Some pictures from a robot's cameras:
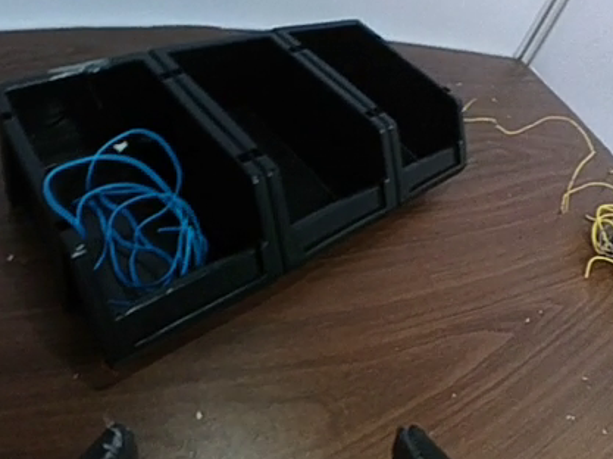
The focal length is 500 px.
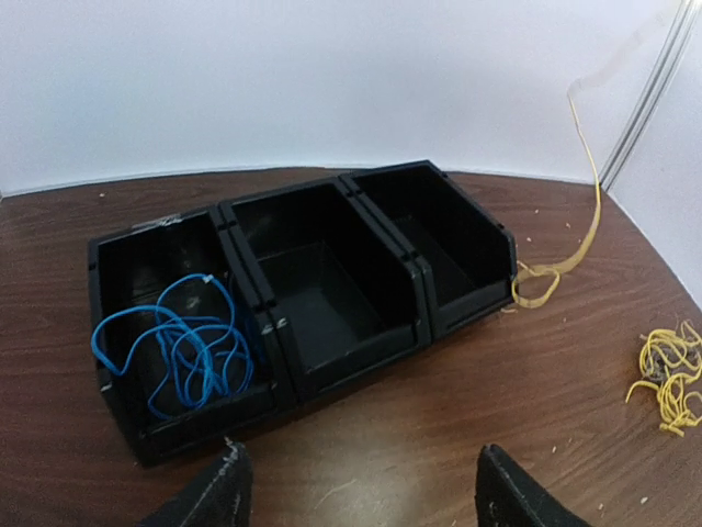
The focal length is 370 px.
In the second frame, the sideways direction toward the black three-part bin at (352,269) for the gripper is left.
